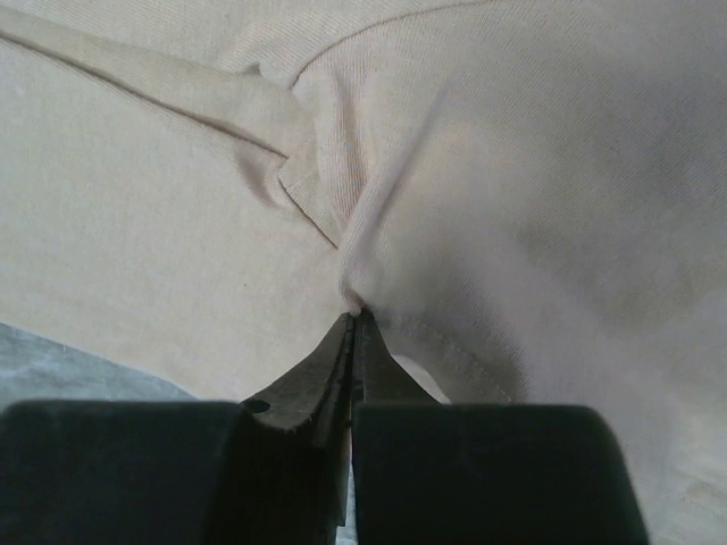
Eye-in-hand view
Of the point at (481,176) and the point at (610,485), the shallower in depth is the point at (610,485).
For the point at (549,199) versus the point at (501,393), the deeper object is the point at (501,393).
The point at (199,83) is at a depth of 4.7 inches.
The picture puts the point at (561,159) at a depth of 4.3 inches.
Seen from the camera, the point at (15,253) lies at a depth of 6.5 inches.
